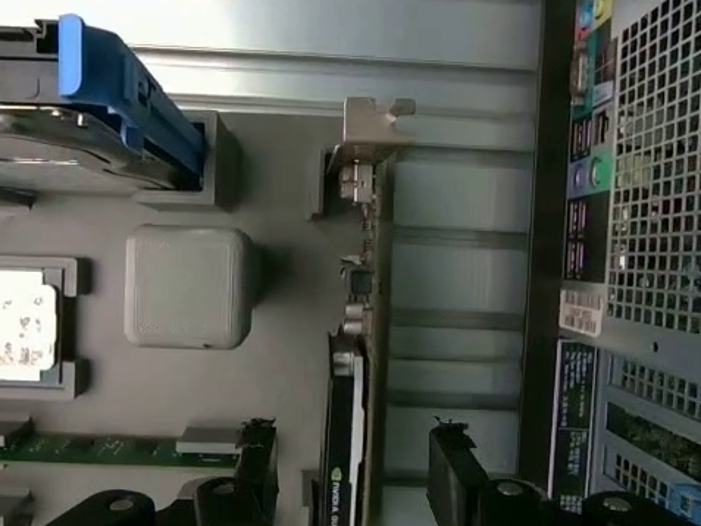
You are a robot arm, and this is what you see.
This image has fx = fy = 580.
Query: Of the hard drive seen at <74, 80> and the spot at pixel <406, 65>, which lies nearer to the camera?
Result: The nearer one is the hard drive seen at <74, 80>.
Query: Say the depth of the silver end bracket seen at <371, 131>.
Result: Depth: 15.5cm.
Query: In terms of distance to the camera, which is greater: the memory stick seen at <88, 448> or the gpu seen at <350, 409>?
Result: Farther: the memory stick
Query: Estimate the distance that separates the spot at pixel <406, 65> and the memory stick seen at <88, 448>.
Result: Approximately 23.1cm.
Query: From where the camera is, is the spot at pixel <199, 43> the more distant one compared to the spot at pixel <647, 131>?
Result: yes
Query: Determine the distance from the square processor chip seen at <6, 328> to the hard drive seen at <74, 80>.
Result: Roughly 18.2cm.
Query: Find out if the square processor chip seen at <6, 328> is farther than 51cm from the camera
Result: no
